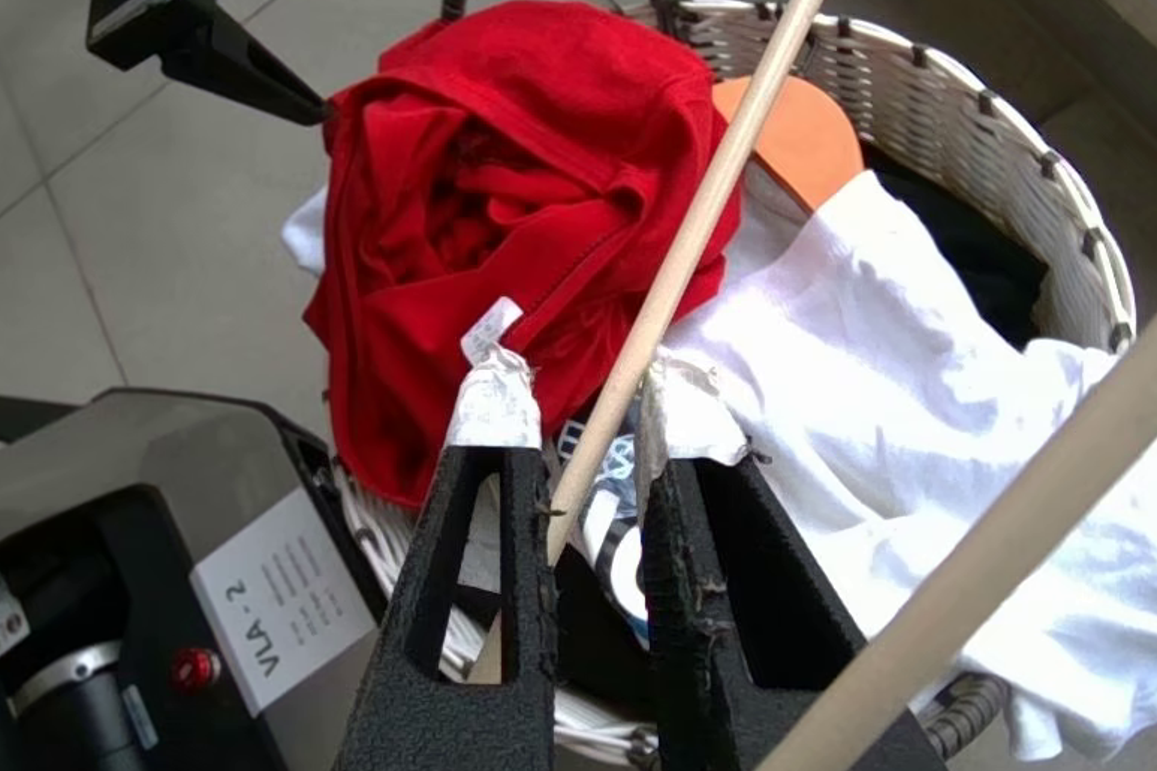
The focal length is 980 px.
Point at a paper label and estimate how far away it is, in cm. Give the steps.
Position in the image: (271, 580)
Opposite edges: (242, 530), (315, 671)
Apparent size = √((315 − 242)² + (671 − 530)²) = 159 px
Actual size ≈ 9.8 cm
Depth = focal length × actual size / apparent size = 980 × 9.8 / 159 = 60.4 cm
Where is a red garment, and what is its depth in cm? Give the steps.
Position in the image: (524, 138)
Opposite edges: (357, 476), (581, 5)
Apparent size = √((581 − 357)² + (476 − 5)²) = 522 px
Actual size ≈ 23.0 cm
Depth = focal length × actual size / apparent size = 980 × 23.0 / 522 = 43.2 cm
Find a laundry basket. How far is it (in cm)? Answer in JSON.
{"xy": [924, 108], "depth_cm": 44.0}
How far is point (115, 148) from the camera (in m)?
1.07
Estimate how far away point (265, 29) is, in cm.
103.4
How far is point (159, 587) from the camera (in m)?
0.61
